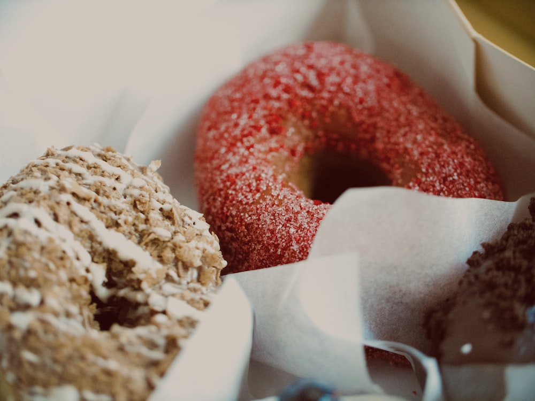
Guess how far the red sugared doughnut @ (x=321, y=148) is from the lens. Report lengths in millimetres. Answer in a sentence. The camera sees the red sugared doughnut @ (x=321, y=148) at a depth of 213 millimetres.
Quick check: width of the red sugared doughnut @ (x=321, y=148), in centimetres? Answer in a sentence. Side to side, the width of the red sugared doughnut @ (x=321, y=148) is about 8.0 centimetres.
